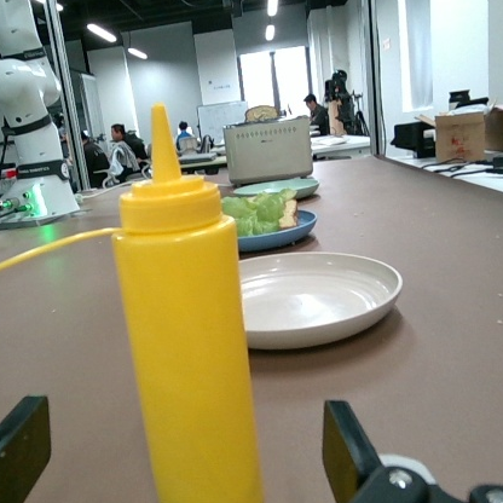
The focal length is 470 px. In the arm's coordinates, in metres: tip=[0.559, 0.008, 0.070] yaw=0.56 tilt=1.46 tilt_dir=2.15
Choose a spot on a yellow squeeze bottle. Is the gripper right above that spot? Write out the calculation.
Yellow squeeze bottle: pixel (177, 242)
Where the gripper would land: below the picture
Error right in the picture ≈ 0.004 m
Error up in the picture ≈ 0.009 m
Picture right, in the arm's axes = (cos(yaw), sin(yaw)) = (cos(0.56), sin(0.56)) = (0.847, 0.531)
Picture up, in the arm's axes = (-sin(yaw), cos(yaw)) = (-0.531, 0.847)
Move = error right × picture right + error up × picture up = 0.004 × (0.847, 0.531) + 0.009 × (-0.531, 0.847) = (-0.001, 0.010) m
New position = tip + move = (0.559, 0.008) + (-0.001, 0.010) = (0.558, 0.018) m
Length of the move = √((-0.001)² + 0.010²) = 0.010 m
Lined up (within 0.02 m)? 0.010 < 0.02, so yes
